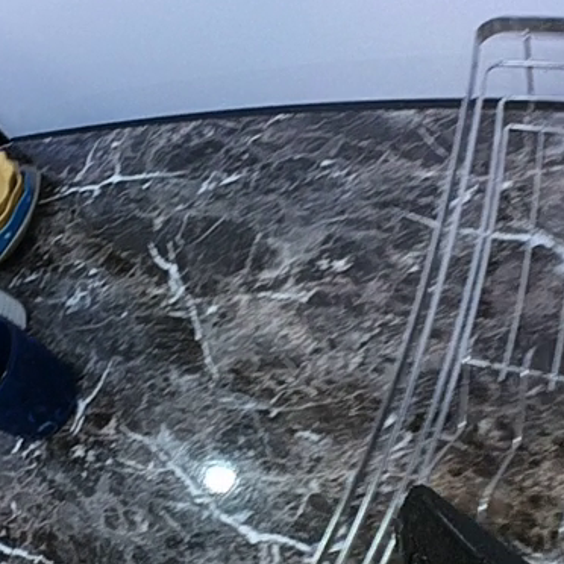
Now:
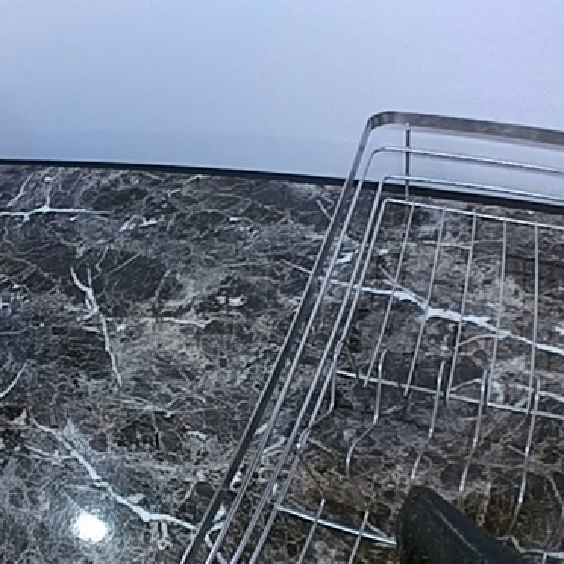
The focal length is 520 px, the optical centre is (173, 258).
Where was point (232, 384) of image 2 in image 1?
[345, 370]
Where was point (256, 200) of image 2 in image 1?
[349, 137]
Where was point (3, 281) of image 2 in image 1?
[79, 267]
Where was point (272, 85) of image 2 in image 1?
[345, 0]
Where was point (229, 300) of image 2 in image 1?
[333, 265]
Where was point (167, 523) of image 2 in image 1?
[279, 545]
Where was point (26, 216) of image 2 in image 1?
[96, 189]
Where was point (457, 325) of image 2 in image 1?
out of view
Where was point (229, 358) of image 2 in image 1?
[339, 337]
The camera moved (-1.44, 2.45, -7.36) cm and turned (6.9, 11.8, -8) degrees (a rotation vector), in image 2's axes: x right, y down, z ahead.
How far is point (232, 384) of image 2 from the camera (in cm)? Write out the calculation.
Match in image 1: (345, 370)
Lens distortion: too large to triangulate
Estimated depth ≈ 40.5 cm
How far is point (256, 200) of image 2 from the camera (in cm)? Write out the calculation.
Match in image 1: (349, 137)
Lens distortion: too large to triangulate
Estimated depth ≈ 54.9 cm
